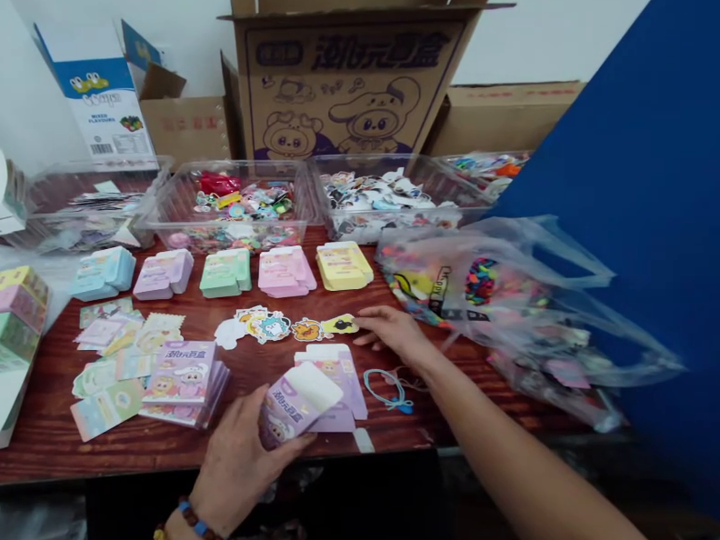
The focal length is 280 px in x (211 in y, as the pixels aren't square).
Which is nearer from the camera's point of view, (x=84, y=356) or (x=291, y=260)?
(x=84, y=356)

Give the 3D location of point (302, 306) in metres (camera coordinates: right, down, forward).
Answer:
(-0.100, 0.089, 0.509)

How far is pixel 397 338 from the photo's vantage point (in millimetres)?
401

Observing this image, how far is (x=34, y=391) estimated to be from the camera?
266mm

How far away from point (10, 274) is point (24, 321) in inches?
4.73

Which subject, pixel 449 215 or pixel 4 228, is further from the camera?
pixel 449 215

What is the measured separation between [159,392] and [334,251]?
0.451m

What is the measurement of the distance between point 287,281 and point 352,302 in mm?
132

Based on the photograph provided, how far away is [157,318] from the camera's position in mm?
407

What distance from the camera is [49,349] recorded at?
312mm

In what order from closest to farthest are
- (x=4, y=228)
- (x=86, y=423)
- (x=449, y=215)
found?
1. (x=86, y=423)
2. (x=4, y=228)
3. (x=449, y=215)

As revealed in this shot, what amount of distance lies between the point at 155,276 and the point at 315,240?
1.254 feet

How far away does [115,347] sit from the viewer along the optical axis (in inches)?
13.60

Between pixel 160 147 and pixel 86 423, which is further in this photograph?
pixel 160 147

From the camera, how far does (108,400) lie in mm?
284

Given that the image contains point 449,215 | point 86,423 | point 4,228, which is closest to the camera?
point 86,423

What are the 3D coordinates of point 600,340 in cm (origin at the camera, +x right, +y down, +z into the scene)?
(30.7, 12.9, 50.0)

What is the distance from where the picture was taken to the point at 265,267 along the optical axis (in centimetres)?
51.5

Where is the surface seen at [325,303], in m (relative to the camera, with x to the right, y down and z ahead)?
(-0.062, 0.081, 0.529)

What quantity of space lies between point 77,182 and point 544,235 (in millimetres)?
1115

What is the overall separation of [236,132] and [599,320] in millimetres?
1155

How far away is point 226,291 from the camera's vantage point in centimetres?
46.6

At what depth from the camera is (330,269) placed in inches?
21.70
